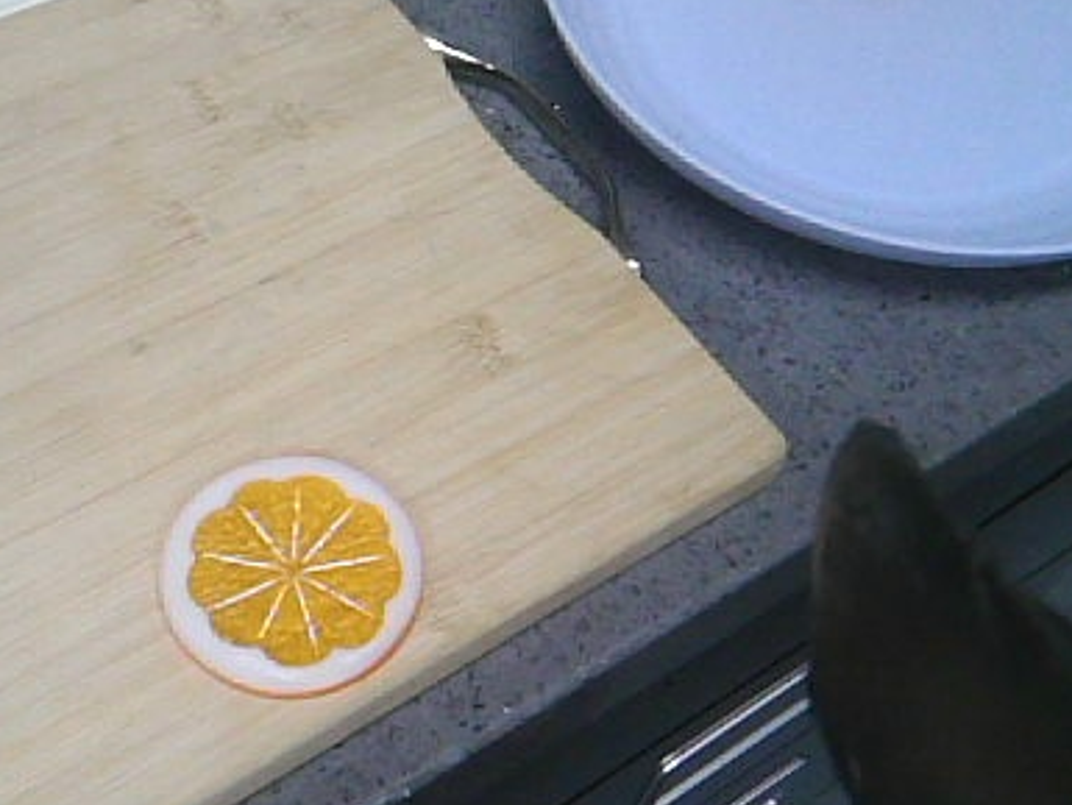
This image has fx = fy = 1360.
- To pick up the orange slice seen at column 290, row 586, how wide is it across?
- About 5.7 centimeters.
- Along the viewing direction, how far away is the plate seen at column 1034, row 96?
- About 42.3 centimeters.
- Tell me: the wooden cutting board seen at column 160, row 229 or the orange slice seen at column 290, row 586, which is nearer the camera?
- The orange slice.
